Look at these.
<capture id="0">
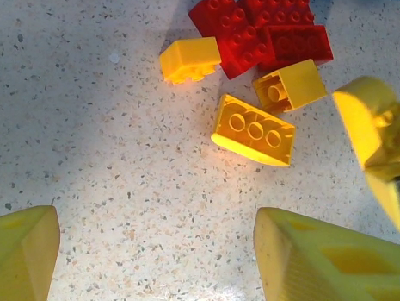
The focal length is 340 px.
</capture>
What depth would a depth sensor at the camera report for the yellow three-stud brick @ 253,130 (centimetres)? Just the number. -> 24.1
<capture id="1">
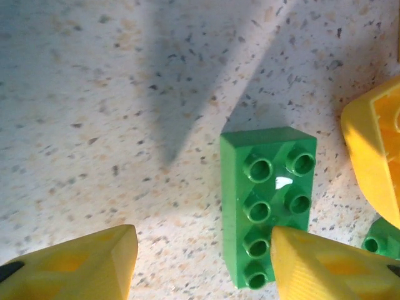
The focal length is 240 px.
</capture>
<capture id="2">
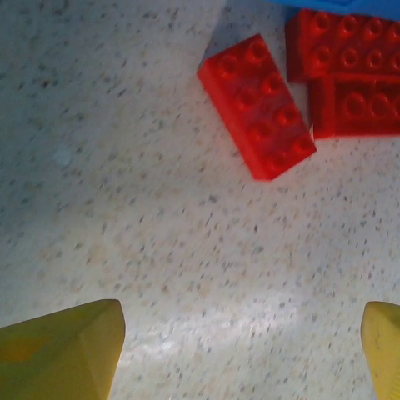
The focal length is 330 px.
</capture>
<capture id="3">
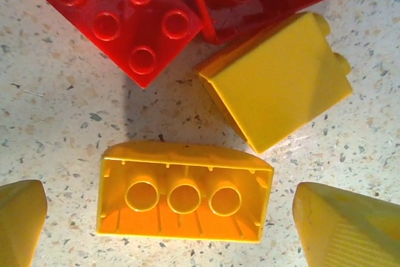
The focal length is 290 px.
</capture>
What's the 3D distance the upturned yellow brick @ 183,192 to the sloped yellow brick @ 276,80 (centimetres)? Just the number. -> 5.4
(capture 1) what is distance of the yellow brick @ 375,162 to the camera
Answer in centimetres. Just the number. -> 9.4
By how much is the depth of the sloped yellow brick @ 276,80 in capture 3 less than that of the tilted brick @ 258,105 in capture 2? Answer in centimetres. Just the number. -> 6.0
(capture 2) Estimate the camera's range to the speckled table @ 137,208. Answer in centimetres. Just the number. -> 15.7
